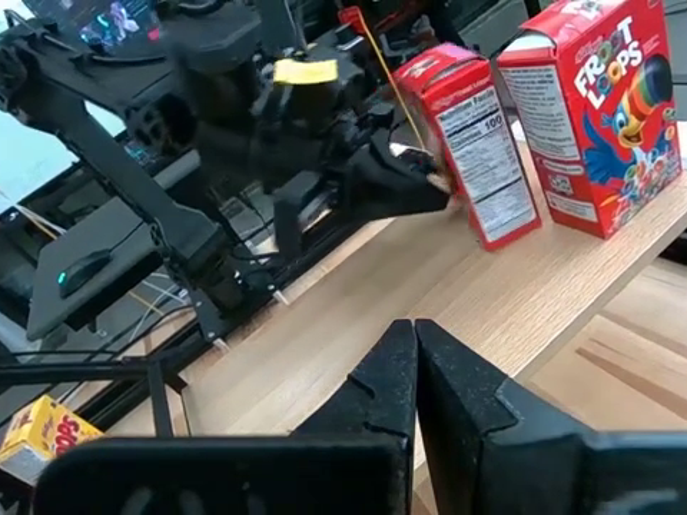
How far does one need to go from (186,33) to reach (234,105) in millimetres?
54

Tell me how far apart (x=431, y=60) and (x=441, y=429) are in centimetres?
25.2

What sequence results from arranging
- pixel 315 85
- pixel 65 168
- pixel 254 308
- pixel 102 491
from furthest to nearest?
pixel 65 168 > pixel 254 308 > pixel 315 85 > pixel 102 491

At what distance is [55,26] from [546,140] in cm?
48.4

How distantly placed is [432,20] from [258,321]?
9.345 feet

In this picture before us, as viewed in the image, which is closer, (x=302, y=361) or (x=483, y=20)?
(x=302, y=361)

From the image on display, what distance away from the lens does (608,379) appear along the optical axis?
0.357 m

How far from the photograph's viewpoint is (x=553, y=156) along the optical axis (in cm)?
25.3

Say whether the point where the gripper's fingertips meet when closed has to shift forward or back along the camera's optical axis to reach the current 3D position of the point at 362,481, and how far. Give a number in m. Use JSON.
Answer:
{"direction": "back", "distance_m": 0.073}

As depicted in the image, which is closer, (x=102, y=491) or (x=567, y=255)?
(x=102, y=491)

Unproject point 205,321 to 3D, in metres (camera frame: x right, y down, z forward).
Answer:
(-0.203, 0.094, 0.700)

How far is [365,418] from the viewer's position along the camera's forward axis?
62 mm

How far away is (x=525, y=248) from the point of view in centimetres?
29.9

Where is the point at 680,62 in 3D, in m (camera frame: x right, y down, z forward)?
(1.739, -1.010, 2.263)

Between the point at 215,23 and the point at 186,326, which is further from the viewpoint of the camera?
the point at 186,326

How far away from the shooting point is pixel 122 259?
39.49 inches

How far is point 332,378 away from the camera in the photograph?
0.301 m

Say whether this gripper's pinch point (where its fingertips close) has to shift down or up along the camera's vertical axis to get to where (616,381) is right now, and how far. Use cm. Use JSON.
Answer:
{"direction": "down", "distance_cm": 8.0}

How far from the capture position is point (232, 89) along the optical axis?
0.332m

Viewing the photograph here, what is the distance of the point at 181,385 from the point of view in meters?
0.376

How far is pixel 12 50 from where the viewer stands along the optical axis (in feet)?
1.509

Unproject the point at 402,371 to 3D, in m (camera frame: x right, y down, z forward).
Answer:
(0.010, 0.019, 0.076)

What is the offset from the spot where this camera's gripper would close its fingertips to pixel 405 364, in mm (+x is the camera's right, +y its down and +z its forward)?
(-7, 0, -29)

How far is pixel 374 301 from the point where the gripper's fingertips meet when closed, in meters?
0.230

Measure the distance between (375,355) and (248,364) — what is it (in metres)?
0.294

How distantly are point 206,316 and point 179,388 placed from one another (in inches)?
13.50

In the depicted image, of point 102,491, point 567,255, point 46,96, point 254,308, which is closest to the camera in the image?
point 102,491
